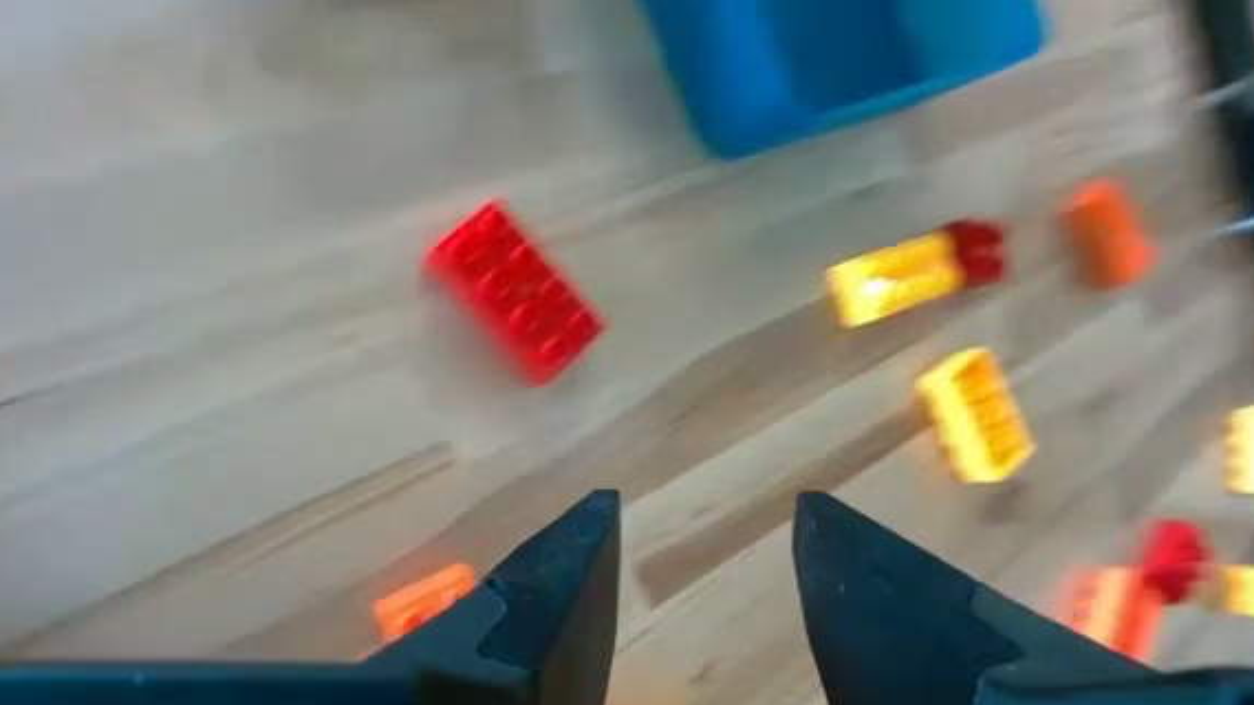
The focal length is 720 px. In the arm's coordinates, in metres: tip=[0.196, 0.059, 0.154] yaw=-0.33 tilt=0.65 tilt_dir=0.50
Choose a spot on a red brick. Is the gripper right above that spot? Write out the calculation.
Red brick: at (514, 291)
Where the gripper would land: (470, 504)
Error right in the image ≈ 0.009 m
Error up in the image ≈ 0.077 m
Image right, in the arm's axes = (cos(yaw), sin(yaw)) = (cos(-0.33), sin(-0.33)) = (0.946, -0.324)
Image up, in the arm's axes = (-sin(yaw), cos(yaw)) = (0.324, 0.946)
Move = error right × image right + error up × image up = 0.009 × (0.946, -0.324) + 0.077 × (0.324, 0.946) = (0.033, 0.070) m
Goal = tip + move = (0.196, 0.059) + (0.033, 0.070) = (0.229, 0.129) m
Length of the move = √(0.033² + 0.070²) = 0.077 m
Lined up (within 0.02 m)? 0.077 ≥ 0.02, so no
